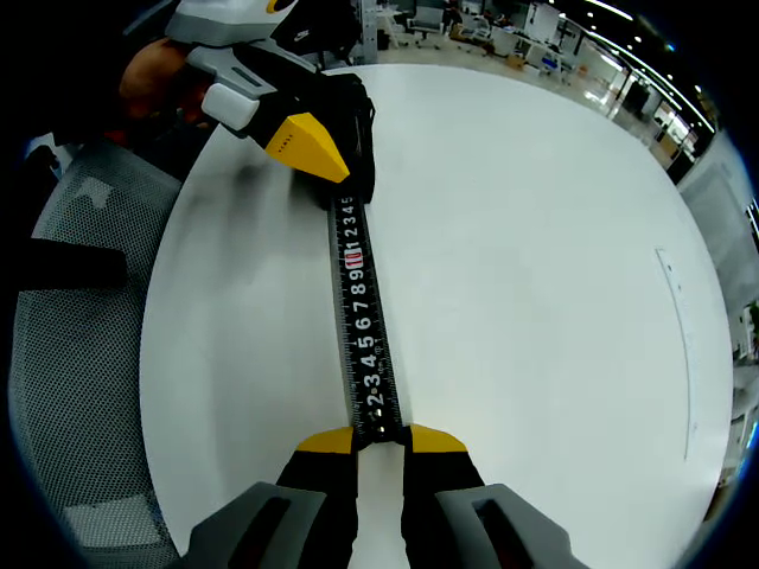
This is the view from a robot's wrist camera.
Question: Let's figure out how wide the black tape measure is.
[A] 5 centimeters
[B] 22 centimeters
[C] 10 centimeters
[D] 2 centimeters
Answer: D

